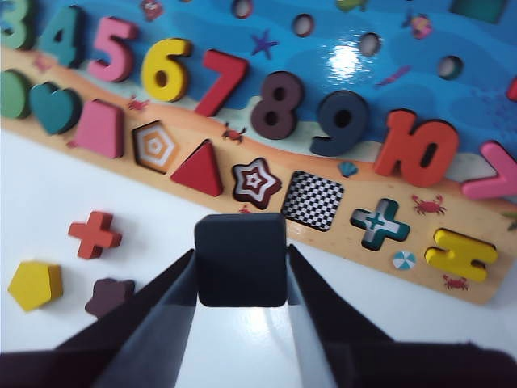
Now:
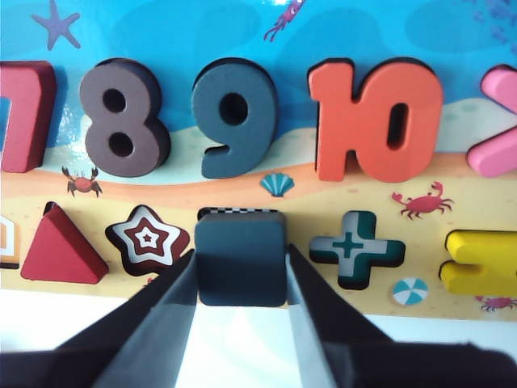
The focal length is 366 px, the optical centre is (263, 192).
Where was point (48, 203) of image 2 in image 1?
[206, 139]
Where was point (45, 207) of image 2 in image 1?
[203, 141]
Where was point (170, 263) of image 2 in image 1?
[260, 200]
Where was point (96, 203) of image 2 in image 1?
[235, 148]
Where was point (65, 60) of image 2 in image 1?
[258, 63]
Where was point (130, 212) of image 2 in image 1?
[252, 160]
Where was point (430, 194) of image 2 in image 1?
[434, 201]
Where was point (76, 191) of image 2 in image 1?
[227, 138]
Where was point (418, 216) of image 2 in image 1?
[423, 213]
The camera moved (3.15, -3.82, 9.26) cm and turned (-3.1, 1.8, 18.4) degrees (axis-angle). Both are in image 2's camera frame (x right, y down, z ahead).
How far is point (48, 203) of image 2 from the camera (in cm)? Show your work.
Match in image 1: (206, 139)
Lens distortion: small
With the camera's turn undone = (206, 139) rotated by (3.1, -1.8, -18.4) degrees = (177, 141)
Shift in x = 177 − 48 = 129 px
Pixels from centre = 177 − 263 = -86 px
Depth = (focal length × move right − pixels from centre × move ahead) ÷ shift = (366 × 3.15 − (-86) × 9.26) ÷ 129 = (1152.9 − (-796.36)) ÷ 129 = 1949.26 ÷ 129 = 15.1 cm
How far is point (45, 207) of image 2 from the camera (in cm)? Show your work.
Match in image 1: (203, 141)
Lens distortion: small
With the camera's turn undone = (203, 141) rotated by (3.1, -1.8, -18.4) degrees = (174, 144)
Shift in x = 174 − 45 = 129 px
Pixels from centre = 174 − 263 = -89 px
Depth = (focal length × move right − pixels from centre × move ahead) ÷ shift = (366 × 3.15 − (-89) × 9.26) ÷ 129 = (1152.9 − (-824.14)) ÷ 129 = 1977.04 ÷ 129 = 15.3 cm
